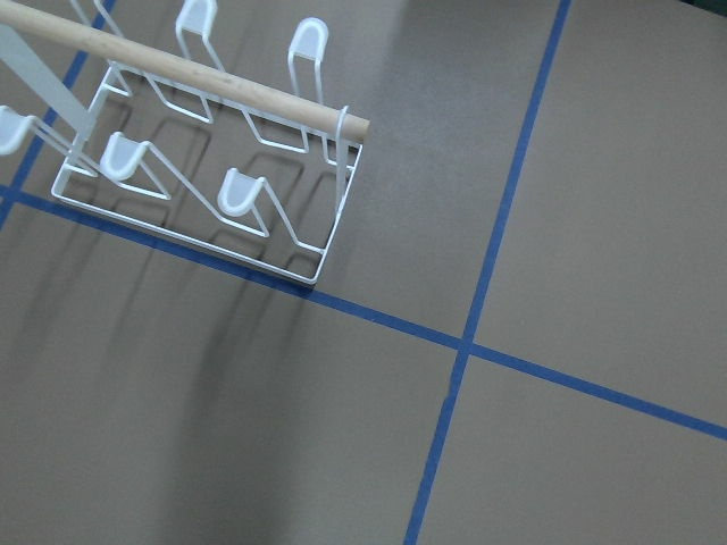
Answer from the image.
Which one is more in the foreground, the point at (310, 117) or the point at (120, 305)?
the point at (310, 117)

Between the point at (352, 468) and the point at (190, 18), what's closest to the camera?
the point at (190, 18)

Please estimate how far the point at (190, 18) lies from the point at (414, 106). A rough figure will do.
22 cm

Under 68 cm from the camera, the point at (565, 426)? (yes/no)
yes

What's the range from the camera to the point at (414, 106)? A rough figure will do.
48 cm

